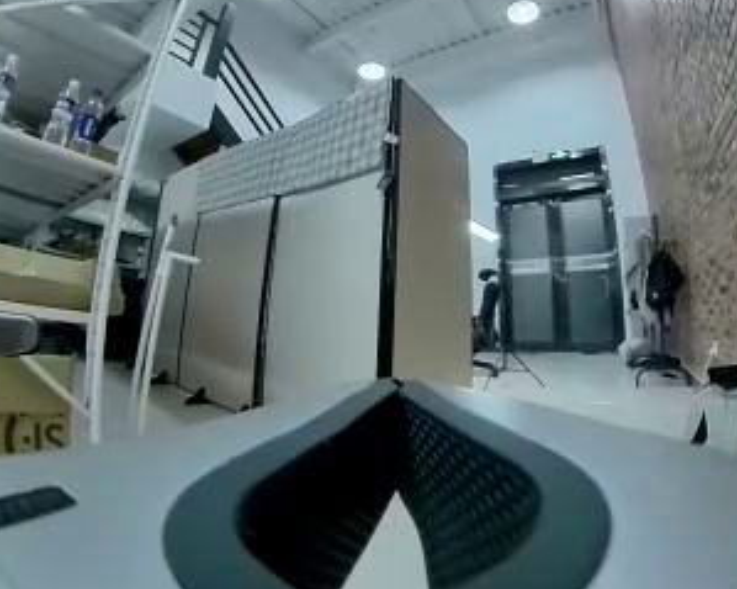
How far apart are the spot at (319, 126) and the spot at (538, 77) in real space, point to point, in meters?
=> Around 5.111 m.
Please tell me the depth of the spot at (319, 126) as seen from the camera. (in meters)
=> Around 1.916 m.
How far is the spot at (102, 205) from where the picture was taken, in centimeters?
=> Around 351.2 cm.
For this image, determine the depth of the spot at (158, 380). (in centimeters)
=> Around 266.9 cm.
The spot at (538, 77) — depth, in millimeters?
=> Around 5028 mm.
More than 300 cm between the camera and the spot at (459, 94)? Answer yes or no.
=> Yes.
